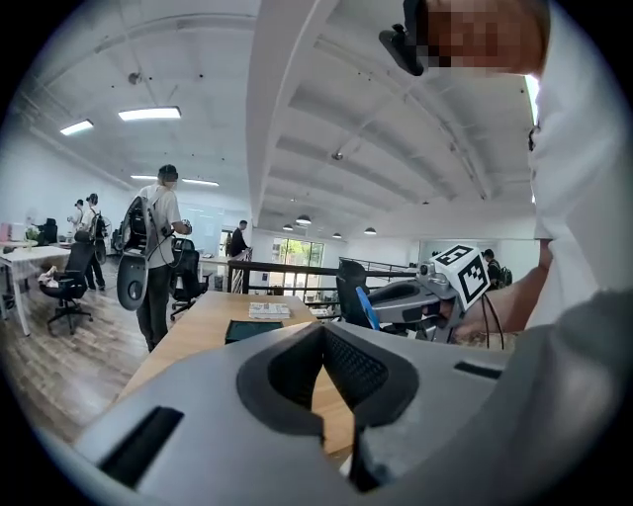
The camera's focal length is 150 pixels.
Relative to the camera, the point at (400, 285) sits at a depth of 23 cm.
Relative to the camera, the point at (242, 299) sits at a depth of 105 cm.
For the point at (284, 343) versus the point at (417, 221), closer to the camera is the point at (284, 343).
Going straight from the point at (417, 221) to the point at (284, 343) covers 676 cm.
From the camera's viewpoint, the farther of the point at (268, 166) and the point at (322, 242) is the point at (322, 242).
